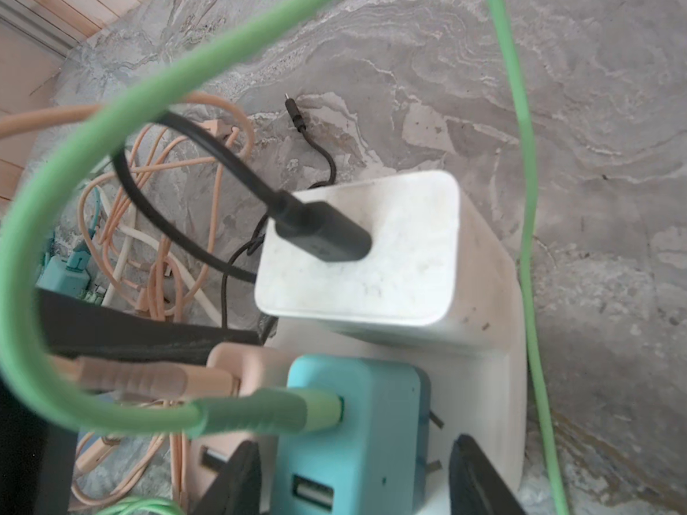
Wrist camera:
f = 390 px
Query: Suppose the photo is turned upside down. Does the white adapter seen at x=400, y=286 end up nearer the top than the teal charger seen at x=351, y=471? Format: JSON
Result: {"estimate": "no"}
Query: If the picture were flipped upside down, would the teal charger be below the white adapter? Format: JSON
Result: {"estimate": "no"}
